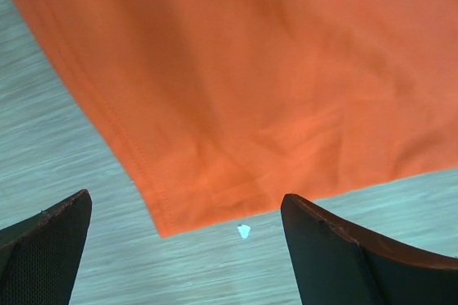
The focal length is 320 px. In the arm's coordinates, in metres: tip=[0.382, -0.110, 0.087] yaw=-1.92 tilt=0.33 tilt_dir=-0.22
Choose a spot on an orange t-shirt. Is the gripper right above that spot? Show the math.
Orange t-shirt: at (241, 84)
Going straight down, the gripper lands at: (194, 130)
Gap right in the image ≈ 0.028 m
Gap up in the image ≈ 0.031 m
Image right, in the arm's axes = (cos(yaw), sin(yaw)) = (cos(-1.92), sin(-1.92)) = (-0.342, -0.940)
Image up, in the arm's axes = (-sin(yaw), cos(yaw)) = (0.940, -0.342)
Move = gap right · image right + gap up · image up = 0.028 · (-0.342, -0.940) + 0.031 · (0.940, -0.342) = (0.020, -0.037) m
Goal = tip + move = (0.382, -0.110) + (0.020, -0.037) = (0.402, -0.147) m
Length of the move = √(0.020² + (-0.037)²) = 0.042 m
Lined up (within 0.02 m)? 0.042 ≥ 0.02, so no
